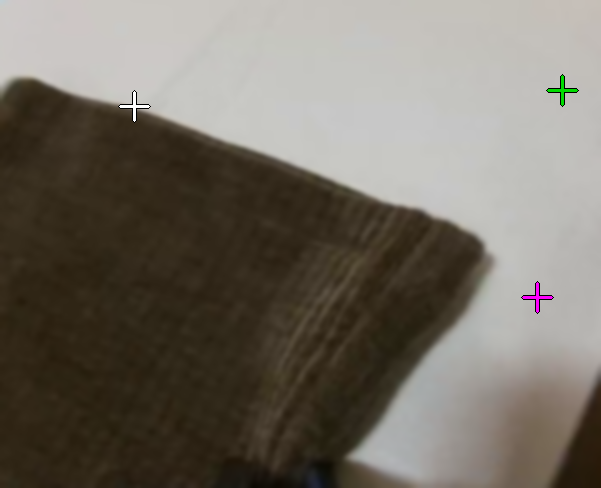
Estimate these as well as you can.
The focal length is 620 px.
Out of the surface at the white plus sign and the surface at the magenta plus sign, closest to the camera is the surface at the magenta plus sign.
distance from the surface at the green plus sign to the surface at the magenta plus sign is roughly 9.3 cm
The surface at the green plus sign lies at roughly 23.0 cm from the camera.
